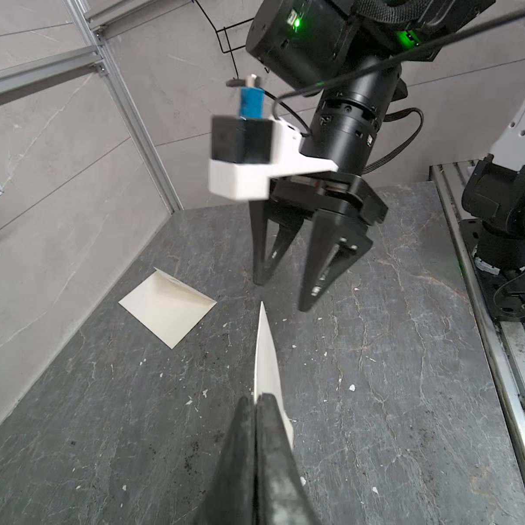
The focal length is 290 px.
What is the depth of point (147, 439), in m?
0.394
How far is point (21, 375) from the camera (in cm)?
54.1
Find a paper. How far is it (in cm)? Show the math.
Location: (162, 303)
Edges: (146, 326), (184, 284)
Span in pixels = √((184 - 146)² + (326 - 284)²) = 57 px
Actual span ≈ 10.7 cm
Distance = focal length · actual span / span in pixels = 290 · 10.7 / 57 = 54.4 cm
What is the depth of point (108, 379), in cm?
48.9
